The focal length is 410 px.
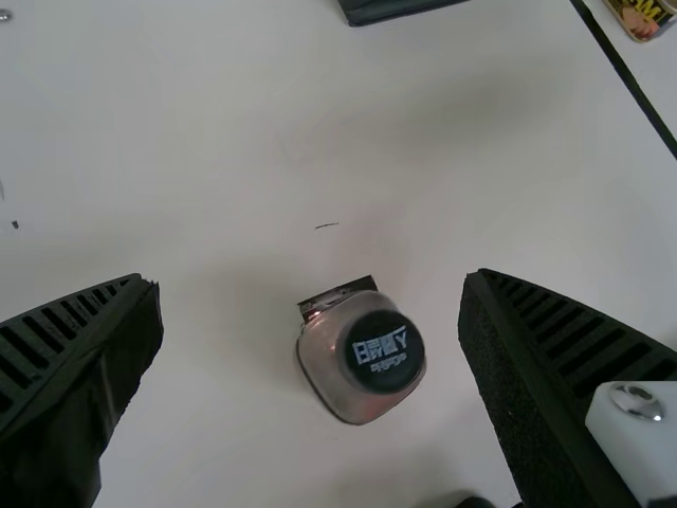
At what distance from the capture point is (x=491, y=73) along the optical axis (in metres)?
0.454

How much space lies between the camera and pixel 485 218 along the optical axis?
1.322 ft

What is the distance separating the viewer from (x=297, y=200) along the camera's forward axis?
1.239 ft

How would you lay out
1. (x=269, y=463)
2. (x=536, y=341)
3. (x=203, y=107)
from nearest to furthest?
(x=536, y=341) < (x=269, y=463) < (x=203, y=107)

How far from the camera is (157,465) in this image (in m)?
0.304

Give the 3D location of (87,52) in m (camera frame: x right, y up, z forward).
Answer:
(-0.237, 0.184, 0.384)

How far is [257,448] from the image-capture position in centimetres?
31.7

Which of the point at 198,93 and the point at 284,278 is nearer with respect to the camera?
the point at 284,278

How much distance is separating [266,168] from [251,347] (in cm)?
16.1

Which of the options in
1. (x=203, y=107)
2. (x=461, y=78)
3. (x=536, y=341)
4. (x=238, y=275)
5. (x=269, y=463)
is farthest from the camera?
(x=461, y=78)

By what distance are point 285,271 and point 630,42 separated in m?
0.509

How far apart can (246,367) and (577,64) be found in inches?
19.40

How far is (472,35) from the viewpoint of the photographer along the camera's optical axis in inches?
18.31

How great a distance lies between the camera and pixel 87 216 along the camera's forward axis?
1.129 ft

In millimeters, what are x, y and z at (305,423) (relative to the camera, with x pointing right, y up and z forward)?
(-27, -140, 327)

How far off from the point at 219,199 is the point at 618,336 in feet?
1.092

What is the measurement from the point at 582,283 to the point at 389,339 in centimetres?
30.1

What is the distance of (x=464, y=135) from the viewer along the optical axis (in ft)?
1.396

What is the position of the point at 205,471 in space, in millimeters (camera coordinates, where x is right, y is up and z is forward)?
(-100, -168, 307)

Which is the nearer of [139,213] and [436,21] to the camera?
[139,213]

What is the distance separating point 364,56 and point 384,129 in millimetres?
88

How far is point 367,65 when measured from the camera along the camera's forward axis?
43.1 centimetres

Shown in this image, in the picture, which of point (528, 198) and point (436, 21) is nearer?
point (528, 198)
